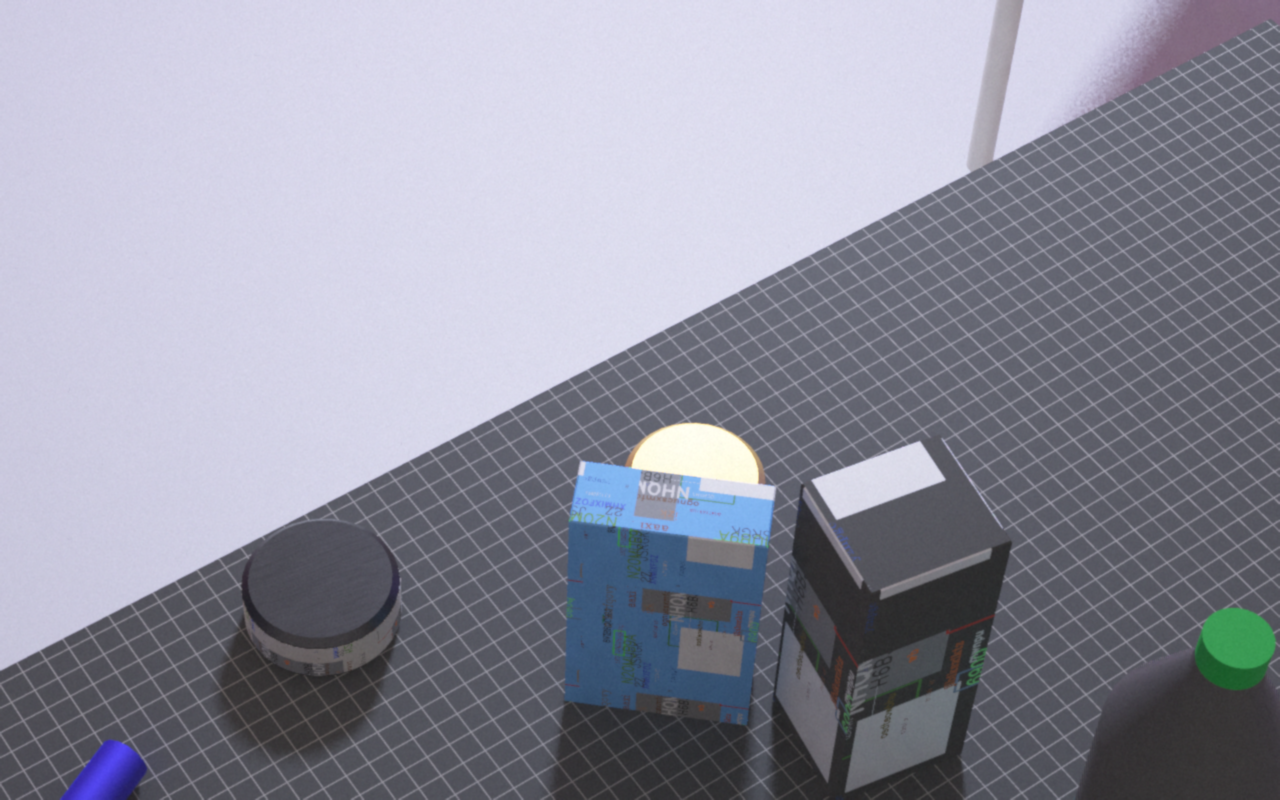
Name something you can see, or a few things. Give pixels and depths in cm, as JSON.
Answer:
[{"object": "can", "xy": [321, 597], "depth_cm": 143.4}]

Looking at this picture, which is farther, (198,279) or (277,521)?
(198,279)

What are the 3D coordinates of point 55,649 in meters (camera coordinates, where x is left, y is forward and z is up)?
(0.315, 1.449, -0.134)

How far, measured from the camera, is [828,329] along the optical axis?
1612 mm

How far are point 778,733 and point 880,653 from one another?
5.75 inches

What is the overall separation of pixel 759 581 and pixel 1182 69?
608 millimetres

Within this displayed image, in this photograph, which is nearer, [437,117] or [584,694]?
[584,694]

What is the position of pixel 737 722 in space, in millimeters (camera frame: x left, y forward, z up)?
(-52, 1432, -172)

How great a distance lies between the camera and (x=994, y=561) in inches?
50.59

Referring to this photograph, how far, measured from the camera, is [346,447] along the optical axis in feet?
8.66

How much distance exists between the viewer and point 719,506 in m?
1.32

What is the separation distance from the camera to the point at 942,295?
64.25 inches

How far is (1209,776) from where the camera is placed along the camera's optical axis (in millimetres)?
1127

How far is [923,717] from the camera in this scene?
1375 mm

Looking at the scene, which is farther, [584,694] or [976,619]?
[584,694]

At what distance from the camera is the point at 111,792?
4.493 feet

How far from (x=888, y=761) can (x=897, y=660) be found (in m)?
0.10

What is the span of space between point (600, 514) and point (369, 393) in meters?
1.39
